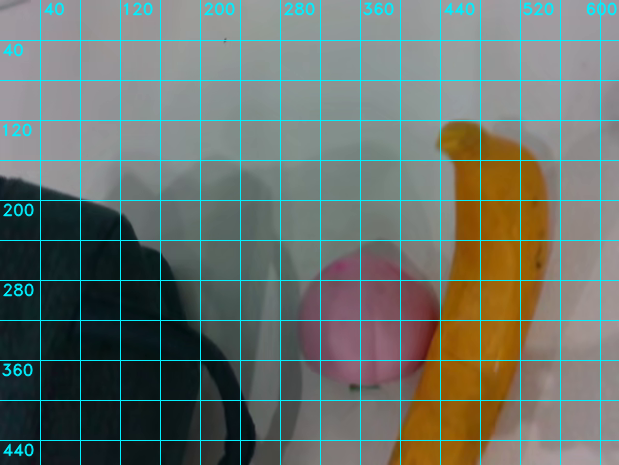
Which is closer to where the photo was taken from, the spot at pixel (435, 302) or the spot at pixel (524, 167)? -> the spot at pixel (524, 167)
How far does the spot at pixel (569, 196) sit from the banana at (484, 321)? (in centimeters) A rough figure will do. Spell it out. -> seven centimetres
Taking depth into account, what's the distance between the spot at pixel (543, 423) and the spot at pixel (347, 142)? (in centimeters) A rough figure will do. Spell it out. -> eighteen centimetres
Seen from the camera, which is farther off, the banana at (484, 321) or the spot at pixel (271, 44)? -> the spot at pixel (271, 44)
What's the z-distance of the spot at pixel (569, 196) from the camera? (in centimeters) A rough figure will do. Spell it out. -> twenty-seven centimetres
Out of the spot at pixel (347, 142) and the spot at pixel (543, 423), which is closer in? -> the spot at pixel (543, 423)
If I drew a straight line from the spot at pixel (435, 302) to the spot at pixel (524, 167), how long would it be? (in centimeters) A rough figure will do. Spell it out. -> eight centimetres
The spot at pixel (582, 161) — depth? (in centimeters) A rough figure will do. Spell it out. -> twenty-seven centimetres
